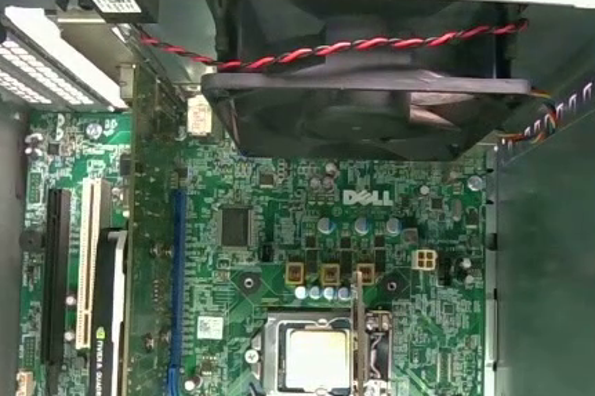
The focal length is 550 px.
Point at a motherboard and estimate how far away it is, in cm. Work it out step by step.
Location: (192, 344)
Opposite edges: (20, 315), (482, 356)
Size in the image = √((482 − 20)² + (356 − 315)²) = 464 px
True size ≈ 24.4 cm
Depth = focal length × true size ÷ size in the image = 550 × 24.4 ÷ 464 = 28.9 cm
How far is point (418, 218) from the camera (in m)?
0.292
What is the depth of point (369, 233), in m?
0.291
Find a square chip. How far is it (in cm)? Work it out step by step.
Location: (235, 217)
Opposite edges: (236, 207), (236, 247)
Size in the image = 247 − 207 = 40 px
True size ≈ 2.1 cm
Depth = focal length × true size ÷ size in the image = 550 × 2.1 ÷ 40 = 28.9 cm
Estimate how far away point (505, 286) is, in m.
0.286
